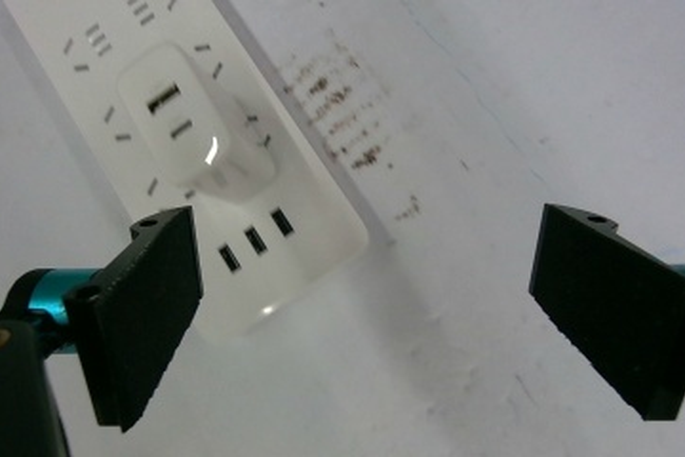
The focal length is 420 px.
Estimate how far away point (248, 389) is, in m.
0.202
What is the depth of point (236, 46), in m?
0.188
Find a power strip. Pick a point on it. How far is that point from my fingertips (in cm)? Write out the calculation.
Where the fingertips would meet: pixel (357, 252), depth ≈ 11.2 cm
Power strip: pixel (282, 231), depth ≈ 17.8 cm
Ahead = object depth − fingertip depth = 17.8 − 11.2 = 6.6 cm
Right of the fingertips ≈ -2.7 cm
Down from the fingertips ≈ -0.5 cm
Distance = √(ahead² + right² + down²) = √(6.6² + (-2.7)² + (-0.5)²) = 7.1 cm
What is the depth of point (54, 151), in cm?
22.5
